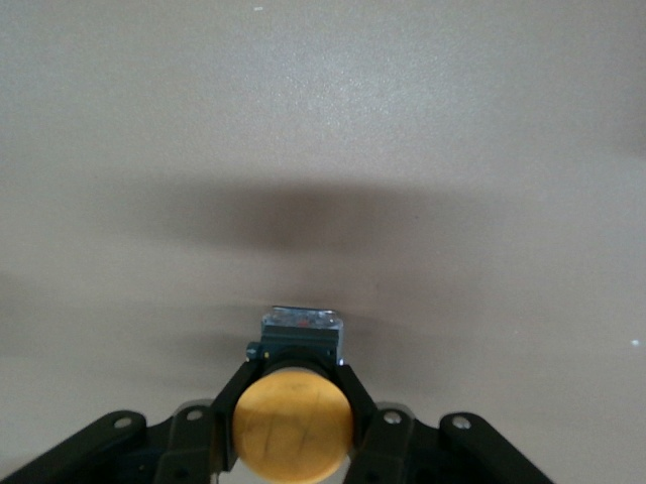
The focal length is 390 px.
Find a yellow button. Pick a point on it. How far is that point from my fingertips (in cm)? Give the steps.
Where the fingertips would meet: pixel (299, 385), depth ≈ 16.4 cm
Yellow button: pixel (293, 417), depth ≈ 12.3 cm
Ahead = object depth - fingertip depth = 12.3 - 16.4 = -4.1 cm
Right of the fingertips ≈ 0.1 cm
Down from the fingertips ≈ -0.5 cm
Straight-line distance = sqrt(ahead^2 + right^2 + down^2) = sqrt((-4.1)^2 + 0.1^2 + (-0.5)^2) = 4.1 cm
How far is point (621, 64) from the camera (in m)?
0.166
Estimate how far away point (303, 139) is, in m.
0.175
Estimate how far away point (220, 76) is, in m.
0.169
